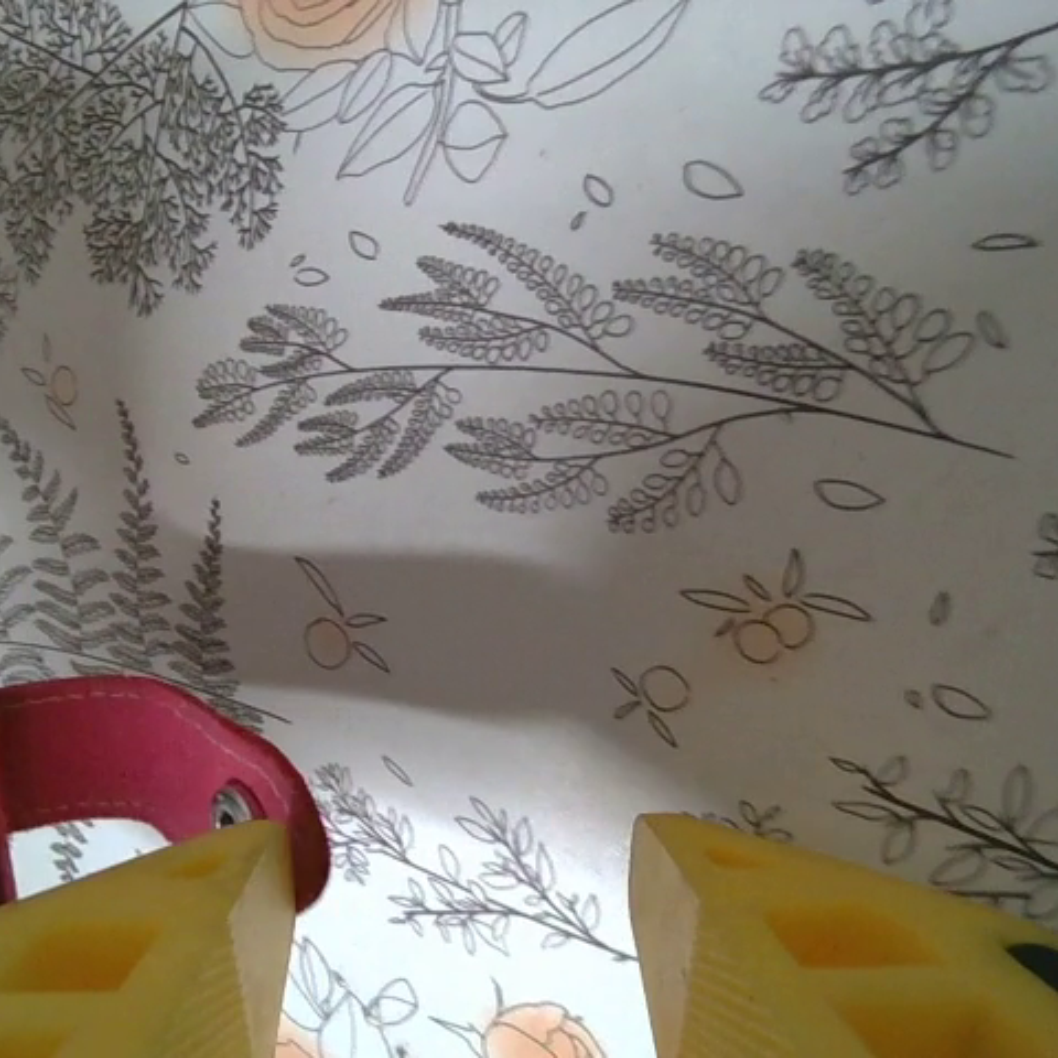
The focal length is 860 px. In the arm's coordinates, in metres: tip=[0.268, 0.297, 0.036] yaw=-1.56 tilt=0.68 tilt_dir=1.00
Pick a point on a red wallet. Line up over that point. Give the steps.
Red wallet: pixel (115, 748)
Going straight down, the gripper lands at: (558, 788)
Offset right in the image ≈ -0.050 m
Offset up in the image ≈ 0.006 m
Image right, in the arm's axes = (cos(yaw), sin(yaw)) = (cos(-1.56), sin(-1.56)) = (0.011, -1.000)
Image up, in the arm's axes = (-sin(yaw), cos(yaw)) = (1.000, 0.011)
Move = offset right × image right + offset up × image up = -0.050 × (0.011, -1.000) + 0.006 × (1.000, 0.011) = (0.005, 0.050) m
New position = tip + move = (0.268, 0.297) + (0.005, 0.050) = (0.273, 0.347) m
Length of the move = √(0.005² + 0.050²) = 0.050 m
Lined up before the move (within 0.02 m)? 0.050 ≥ 0.02, so no
